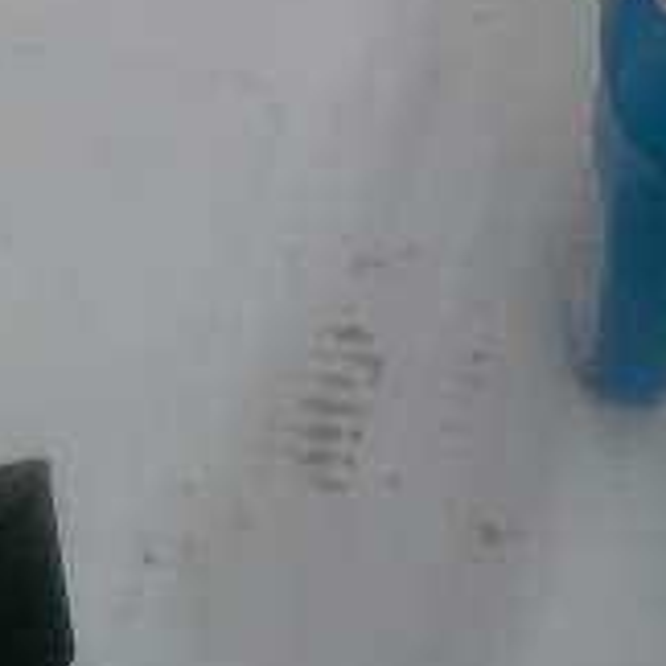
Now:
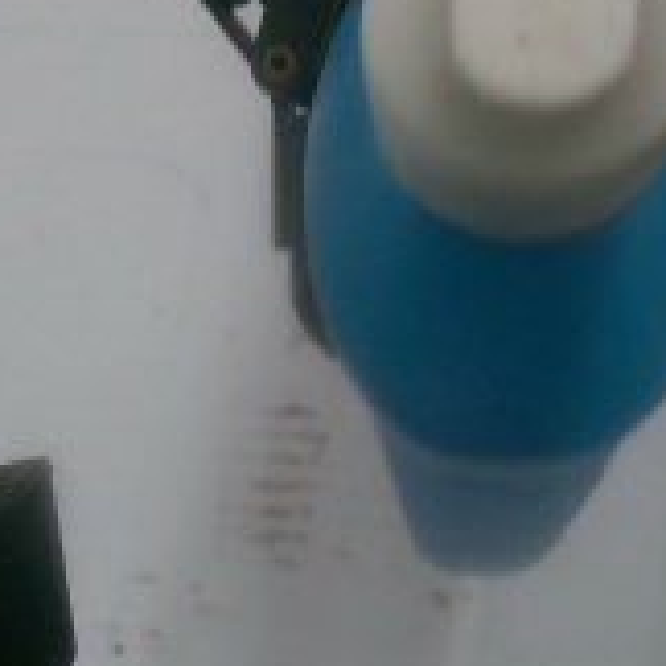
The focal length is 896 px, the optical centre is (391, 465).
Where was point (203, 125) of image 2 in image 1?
[282, 45]
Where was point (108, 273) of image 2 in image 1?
[173, 183]
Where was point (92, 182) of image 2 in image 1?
[164, 94]
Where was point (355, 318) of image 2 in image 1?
moved
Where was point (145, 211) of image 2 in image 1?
[216, 126]
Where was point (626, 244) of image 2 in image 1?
moved
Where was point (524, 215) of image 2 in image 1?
moved
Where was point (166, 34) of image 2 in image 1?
out of view
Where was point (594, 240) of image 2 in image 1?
moved
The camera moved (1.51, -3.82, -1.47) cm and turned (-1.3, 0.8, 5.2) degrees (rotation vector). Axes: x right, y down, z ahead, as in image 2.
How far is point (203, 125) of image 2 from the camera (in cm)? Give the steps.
Match in image 1: (282, 45)
Lens distortion: small
With the camera's turn undone = (282, 45) rotated by (1.3, -0.8, -5.2) degrees = (229, 31)
Shift in y = 31 − 125 = -94 px
Pixels from centre = 31 − 465 = -434 px
Depth = (focal length × move down − pixels from centre × move ahead) ÷ shift = (896 × (-3.82) − (-434) × (-1.47)) ÷ (-94) = (-3422.72 − 637.98) ÷ (-94) = -4060.7 ÷ (-94) = 43.2 cm
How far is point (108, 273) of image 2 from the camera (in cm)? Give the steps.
Match in image 1: (173, 183)
Lens distortion: small
With the camera's turn undone = (173, 183) rotated by (1.3, -0.8, -5.2) degrees = (132, 181)
Shift in y = 181 − 273 = -92 px
Pixels from centre = 181 − 465 = -284 px
Depth = (focal length × move down − pixels from centre × move ahead) ÷ shift = (896 × (-3.82) − (-284) × (-1.47)) ÷ (-92) = (-3422.72 − 417.48) ÷ (-92) = -3840.2 ÷ (-92) = 41.7 cm
